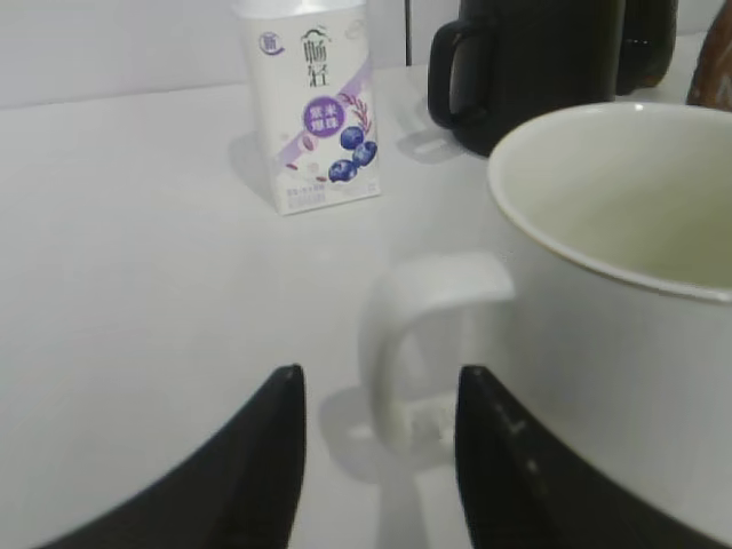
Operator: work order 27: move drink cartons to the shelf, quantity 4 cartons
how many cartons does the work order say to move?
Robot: 4 cartons
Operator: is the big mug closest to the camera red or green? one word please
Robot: white
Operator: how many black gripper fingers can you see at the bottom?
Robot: two
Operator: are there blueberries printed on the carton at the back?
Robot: yes, there are
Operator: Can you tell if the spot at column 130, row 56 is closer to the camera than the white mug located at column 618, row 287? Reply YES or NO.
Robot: NO
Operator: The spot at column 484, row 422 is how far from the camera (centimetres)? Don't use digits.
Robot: Nine centimetres
